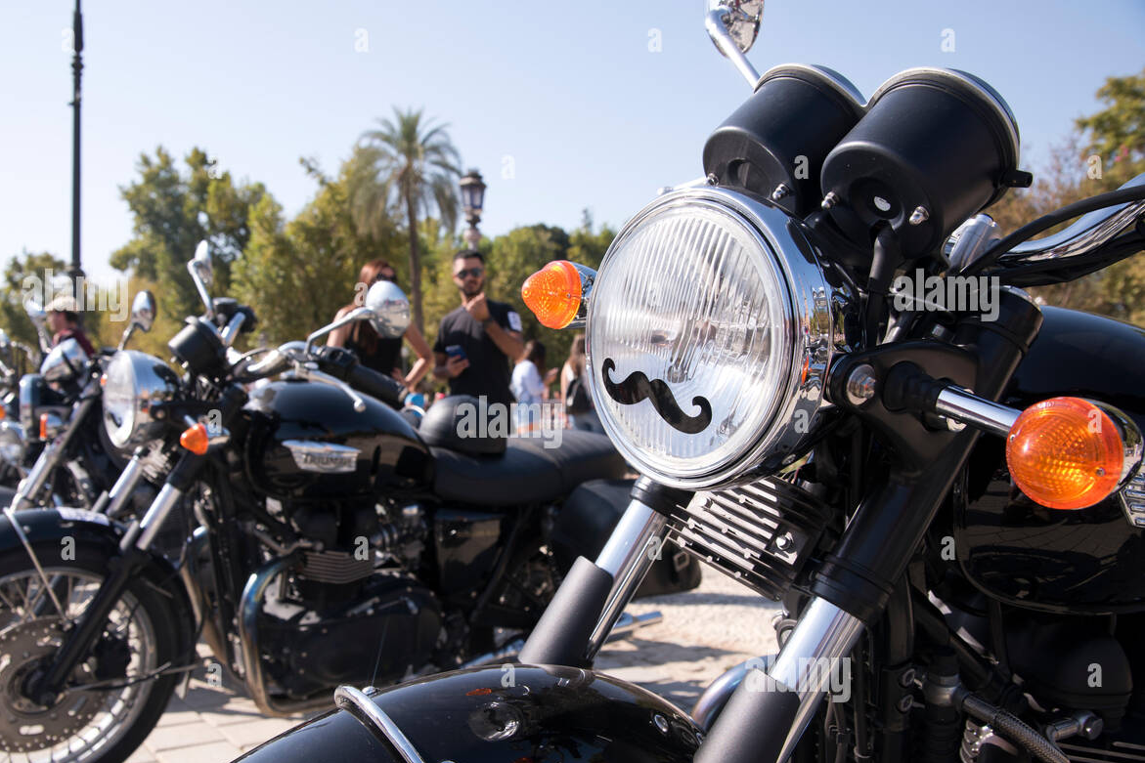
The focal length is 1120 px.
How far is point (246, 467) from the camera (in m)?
2.590
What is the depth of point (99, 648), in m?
2.423
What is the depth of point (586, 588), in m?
1.320
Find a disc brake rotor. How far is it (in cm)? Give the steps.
Position in the image: (8, 699)
Edge pixels: (8, 629), (38, 748)
Size in pixels = sqrt((38 - 8)^2 + (748 - 629)^2) = 123 px
True size ≈ 26.3 cm
Depth = focal length * true size / size in pixels = 1120 * 26.3 / 123 = 239.5 cm
